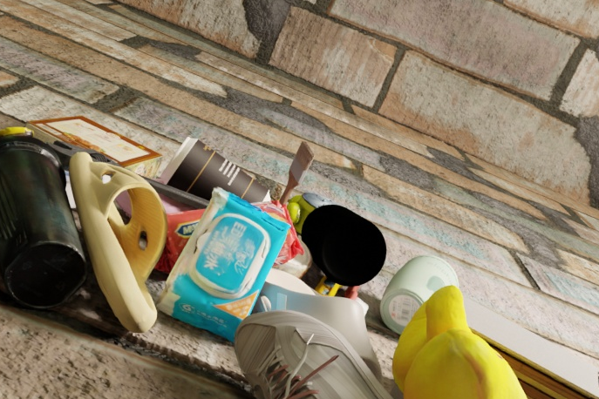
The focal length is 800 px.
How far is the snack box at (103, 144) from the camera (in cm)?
109.9
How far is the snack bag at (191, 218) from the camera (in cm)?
89.3
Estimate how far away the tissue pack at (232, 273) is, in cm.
80.5
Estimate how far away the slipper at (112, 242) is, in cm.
79.4
